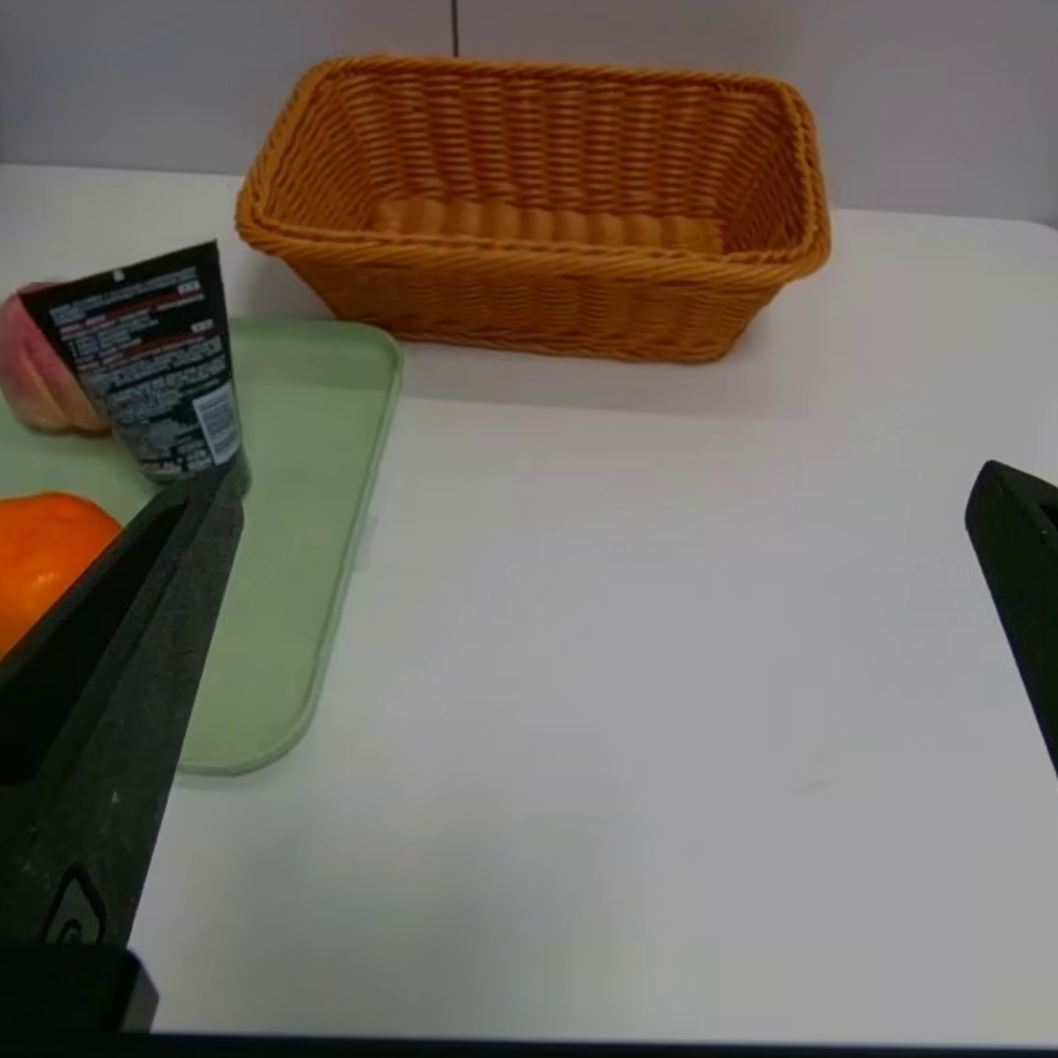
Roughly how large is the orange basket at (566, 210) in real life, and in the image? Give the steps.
Physical size: about 28.5 cm
Edges: (242, 190), (827, 226)
Apparent size = sqrt((827 - 242)^2 + (226 - 190)^2) = 586 px
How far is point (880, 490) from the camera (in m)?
0.467
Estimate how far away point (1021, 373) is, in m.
0.520
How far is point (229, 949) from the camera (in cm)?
33.3
